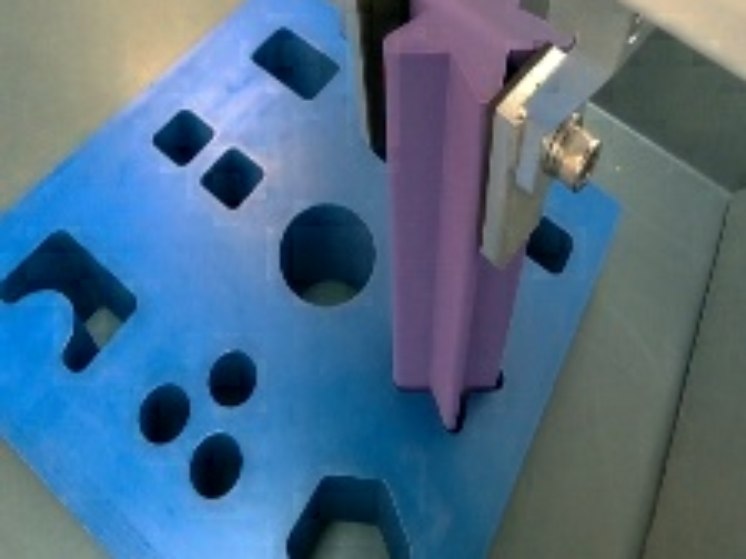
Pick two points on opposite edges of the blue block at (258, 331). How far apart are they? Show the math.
True size ≈ 22.1 cm
Edge pixels: (45, 184), (505, 502)
Size in pixels = √((505 − 45)² + (502 − 184)²) = 559 px
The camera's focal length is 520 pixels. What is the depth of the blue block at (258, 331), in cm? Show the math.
Distance from the camera = focal length × true size / size in pixels = 520 × 22.1 / 559 = 20.6 cm
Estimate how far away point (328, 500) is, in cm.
20.5
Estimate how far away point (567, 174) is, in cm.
10.4
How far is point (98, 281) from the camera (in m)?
0.231
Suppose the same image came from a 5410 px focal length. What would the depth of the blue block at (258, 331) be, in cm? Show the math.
Distance from the camera = focal length × true size / size in pixels = 5410 × 22.1 / 559 = 213.9 cm
